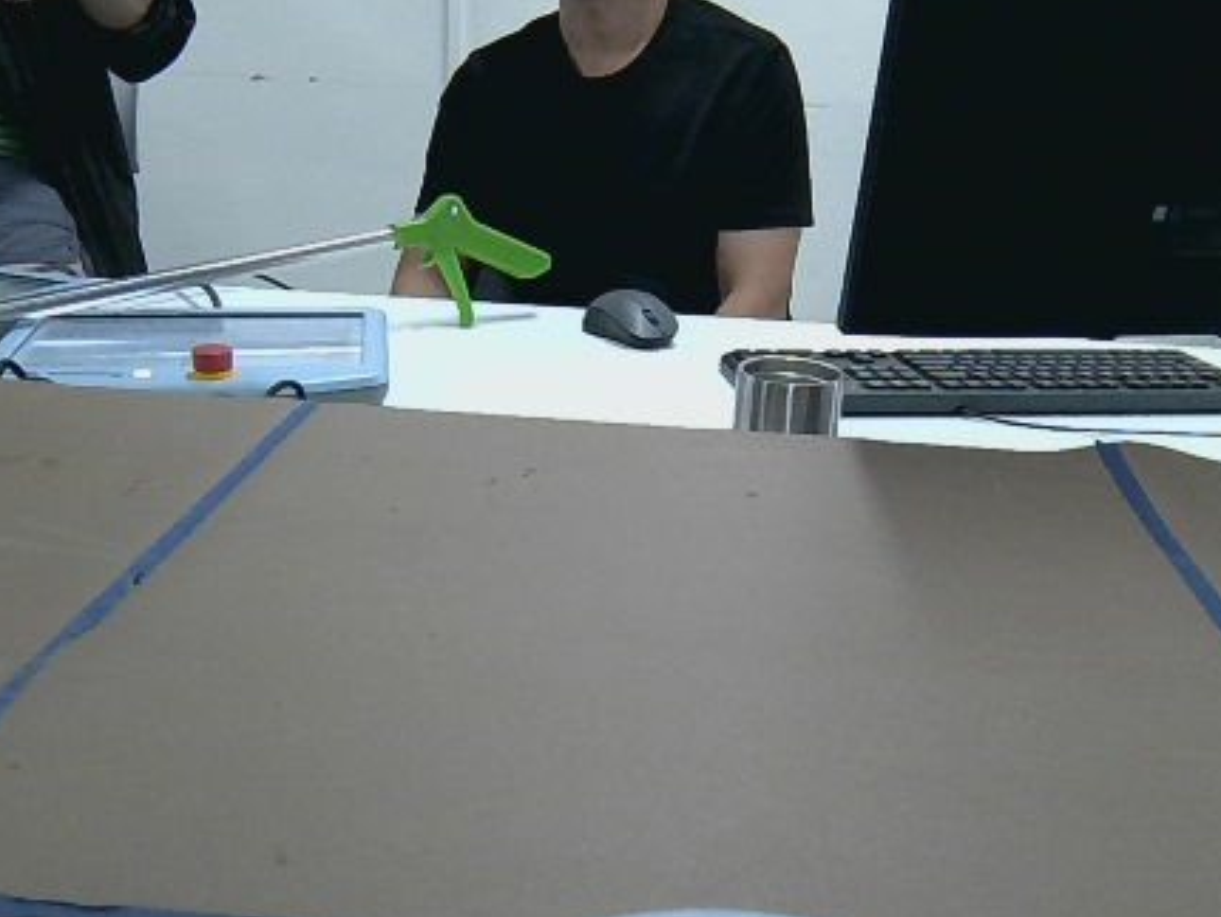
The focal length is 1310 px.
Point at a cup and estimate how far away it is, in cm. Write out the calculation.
Pixel: (785, 393)
Endpoints: (736, 394), (839, 394)
Apparent size = 839 - 736 = 103 px
Actual size ≈ 5.3 cm
Distance = focal length × actual size / apparent size = 1310 × 5.3 / 103 = 67.4 cm
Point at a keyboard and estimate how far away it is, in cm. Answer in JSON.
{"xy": [918, 379], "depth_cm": 107.6}
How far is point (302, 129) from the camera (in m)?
2.48
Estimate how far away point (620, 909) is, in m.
0.32
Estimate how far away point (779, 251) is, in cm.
152.3
